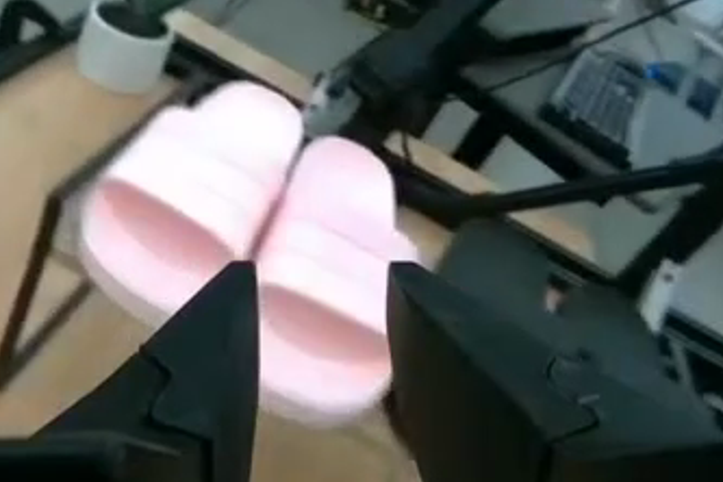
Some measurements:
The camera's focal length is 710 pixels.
Operator: How far is the pink slide at (331, 244) from the end of the gripper fingers in millimeters? A rough figure will do. Leave out the unit.
Robot: 270
